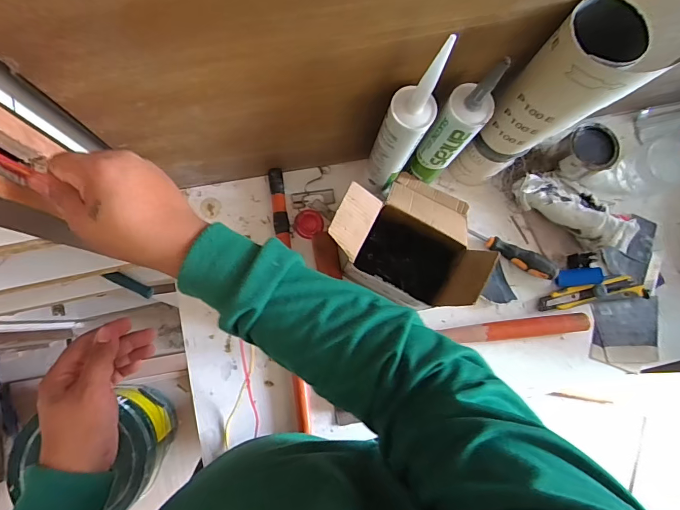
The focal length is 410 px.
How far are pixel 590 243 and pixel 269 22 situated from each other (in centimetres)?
54.3

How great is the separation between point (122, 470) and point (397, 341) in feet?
3.128

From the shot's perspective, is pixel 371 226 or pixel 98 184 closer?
pixel 98 184

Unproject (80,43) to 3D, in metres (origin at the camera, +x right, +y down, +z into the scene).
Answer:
(-0.185, -0.150, 0.289)

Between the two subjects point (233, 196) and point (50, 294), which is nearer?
point (233, 196)

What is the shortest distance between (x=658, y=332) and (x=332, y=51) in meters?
0.636

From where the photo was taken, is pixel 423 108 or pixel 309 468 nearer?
pixel 309 468

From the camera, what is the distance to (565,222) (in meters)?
0.603

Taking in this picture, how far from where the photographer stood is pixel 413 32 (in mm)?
348

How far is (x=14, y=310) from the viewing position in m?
0.935

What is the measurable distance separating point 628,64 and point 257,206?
46.1 centimetres

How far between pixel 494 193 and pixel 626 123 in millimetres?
277

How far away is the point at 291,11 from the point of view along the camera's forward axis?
301mm

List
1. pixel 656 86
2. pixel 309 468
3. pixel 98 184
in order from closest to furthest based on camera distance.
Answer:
pixel 98 184 → pixel 309 468 → pixel 656 86

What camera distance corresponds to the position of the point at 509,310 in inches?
23.93

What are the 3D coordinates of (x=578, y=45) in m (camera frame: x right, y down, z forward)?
(0.205, -0.180, 0.350)

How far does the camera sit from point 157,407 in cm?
112.7

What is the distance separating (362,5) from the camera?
307 millimetres

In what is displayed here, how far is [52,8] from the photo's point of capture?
25.7cm

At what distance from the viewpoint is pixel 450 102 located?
432 mm

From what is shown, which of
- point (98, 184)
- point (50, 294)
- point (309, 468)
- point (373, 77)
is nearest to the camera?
point (98, 184)

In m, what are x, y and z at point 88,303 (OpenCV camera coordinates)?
(-0.796, 0.153, 1.288)

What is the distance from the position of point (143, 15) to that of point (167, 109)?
12.4cm
